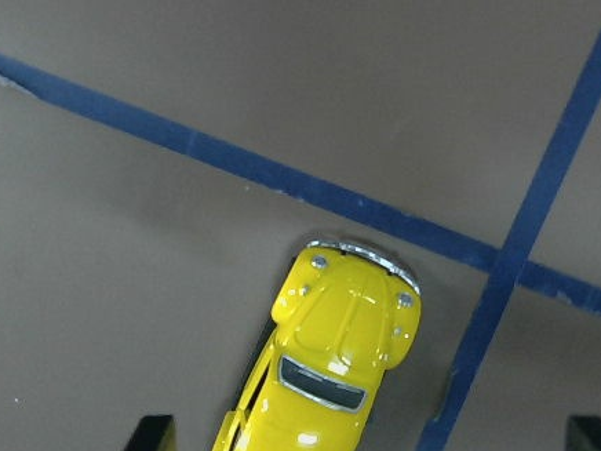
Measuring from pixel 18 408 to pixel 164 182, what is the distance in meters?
0.10

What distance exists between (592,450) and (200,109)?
148 millimetres

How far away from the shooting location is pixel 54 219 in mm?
220

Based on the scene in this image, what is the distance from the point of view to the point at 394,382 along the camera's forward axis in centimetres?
22.9

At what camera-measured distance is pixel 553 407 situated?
22.7cm

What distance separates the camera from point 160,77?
0.21m

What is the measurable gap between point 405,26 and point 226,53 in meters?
0.06

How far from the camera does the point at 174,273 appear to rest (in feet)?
0.73

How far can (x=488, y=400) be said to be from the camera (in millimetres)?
228

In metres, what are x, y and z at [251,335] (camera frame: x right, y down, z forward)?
(-0.017, 0.039, 0.226)

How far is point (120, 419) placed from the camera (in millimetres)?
235

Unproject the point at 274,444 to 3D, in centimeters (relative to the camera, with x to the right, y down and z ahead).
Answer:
(-0.8, 6.8, 20.1)

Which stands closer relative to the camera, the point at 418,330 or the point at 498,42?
the point at 498,42

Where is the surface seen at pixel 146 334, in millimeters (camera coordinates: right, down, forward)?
(-54, 38, 228)

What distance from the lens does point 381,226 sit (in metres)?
0.22

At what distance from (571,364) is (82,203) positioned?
0.585 feet

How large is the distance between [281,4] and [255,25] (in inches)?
0.42

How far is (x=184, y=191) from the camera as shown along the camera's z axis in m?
0.22

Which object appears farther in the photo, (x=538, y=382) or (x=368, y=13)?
(x=538, y=382)
